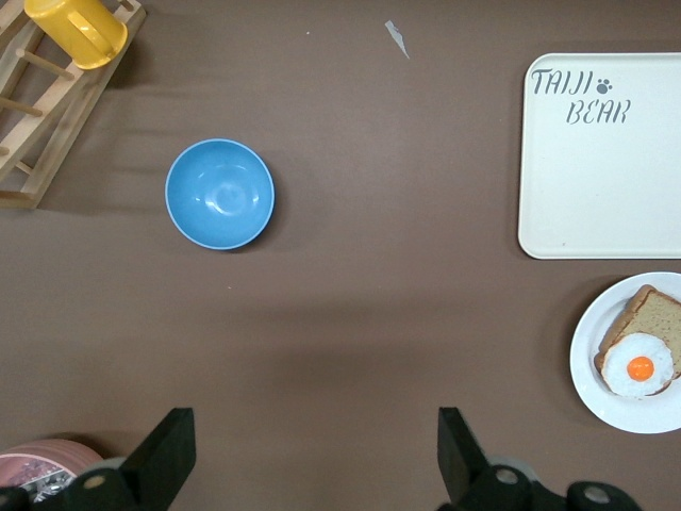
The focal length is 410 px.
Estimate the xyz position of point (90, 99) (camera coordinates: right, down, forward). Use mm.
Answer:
(-330, -210, 533)

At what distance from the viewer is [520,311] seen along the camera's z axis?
0.570m

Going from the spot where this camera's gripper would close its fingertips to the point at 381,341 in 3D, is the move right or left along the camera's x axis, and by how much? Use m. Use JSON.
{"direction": "right", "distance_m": 0.063}

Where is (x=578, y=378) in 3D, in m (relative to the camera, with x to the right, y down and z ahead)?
(0.317, 0.160, 0.553)

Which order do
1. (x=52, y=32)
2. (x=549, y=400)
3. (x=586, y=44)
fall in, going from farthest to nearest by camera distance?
(x=549, y=400)
(x=586, y=44)
(x=52, y=32)

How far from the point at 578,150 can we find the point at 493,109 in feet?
0.417

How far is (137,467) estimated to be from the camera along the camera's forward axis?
0.374ft

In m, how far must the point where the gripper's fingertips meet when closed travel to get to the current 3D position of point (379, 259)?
0.409

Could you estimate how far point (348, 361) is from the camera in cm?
57.9

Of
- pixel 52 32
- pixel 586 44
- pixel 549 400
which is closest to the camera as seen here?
pixel 52 32

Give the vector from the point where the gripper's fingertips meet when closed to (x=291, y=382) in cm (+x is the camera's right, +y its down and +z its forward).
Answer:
(-6.4, 11.1, 41.8)

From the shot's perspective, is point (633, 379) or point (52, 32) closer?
point (52, 32)

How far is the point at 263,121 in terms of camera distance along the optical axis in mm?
546

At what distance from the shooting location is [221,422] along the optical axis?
23.21 inches

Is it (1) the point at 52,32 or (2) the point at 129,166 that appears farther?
(2) the point at 129,166

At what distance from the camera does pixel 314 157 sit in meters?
0.551

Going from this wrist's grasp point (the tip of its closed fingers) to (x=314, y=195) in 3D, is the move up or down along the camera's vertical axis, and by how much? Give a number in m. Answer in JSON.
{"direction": "up", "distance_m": 0.150}

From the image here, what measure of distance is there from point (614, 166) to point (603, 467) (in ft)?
1.405

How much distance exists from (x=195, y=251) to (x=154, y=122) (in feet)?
0.589

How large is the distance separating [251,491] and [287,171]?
0.464 meters

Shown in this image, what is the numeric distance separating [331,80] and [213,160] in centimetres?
18.6

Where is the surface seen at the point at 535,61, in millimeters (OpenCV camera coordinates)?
(250, -259, 533)

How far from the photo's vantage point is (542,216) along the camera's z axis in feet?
1.820

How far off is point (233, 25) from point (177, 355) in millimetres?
453

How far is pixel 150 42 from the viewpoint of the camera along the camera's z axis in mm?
537

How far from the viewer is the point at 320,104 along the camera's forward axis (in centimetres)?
54.4
